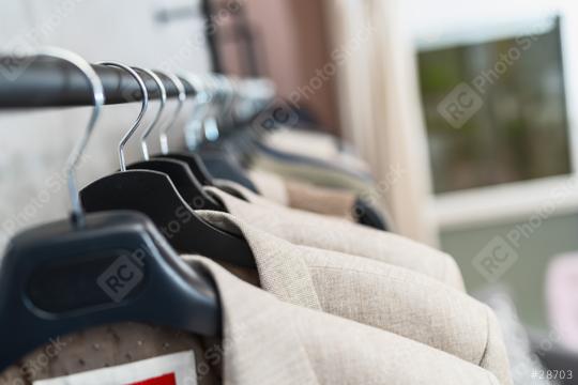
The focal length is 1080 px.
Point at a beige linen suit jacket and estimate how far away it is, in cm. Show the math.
Position in the image: (338, 234)
Edge pixels: (208, 191), (460, 273)
Size in pixels = sqrt((460 - 208)**2 + (273 - 191)**2) = 265 px
True size ~ 22.5 cm
Depth = focal length * true size / size in pixels = 1080 * 22.5 / 265 = 91.7 cm
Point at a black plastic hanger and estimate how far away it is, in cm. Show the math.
Position in the image: (164, 206)
Edge pixels: (117, 172), (252, 266)
Size in pixels = sqrt((252 - 117)**2 + (266 - 172)**2) = 165 px
True size ~ 12.0 cm
Depth = focal length * true size / size in pixels = 1080 * 12.0 / 165 = 78.5 cm
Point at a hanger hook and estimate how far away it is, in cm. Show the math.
Position in the image: (90, 126)
Edge pixels: (75, 54), (81, 225)
Size in pixels = sqrt((81 - 75)**2 + (225 - 54)**2) = 171 px
True size ~ 10.8 cm
Depth = focal length * true size / size in pixels = 1080 * 10.8 / 171 = 68.2 cm
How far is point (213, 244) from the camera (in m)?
0.797
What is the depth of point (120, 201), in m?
0.778
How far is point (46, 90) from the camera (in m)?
0.630
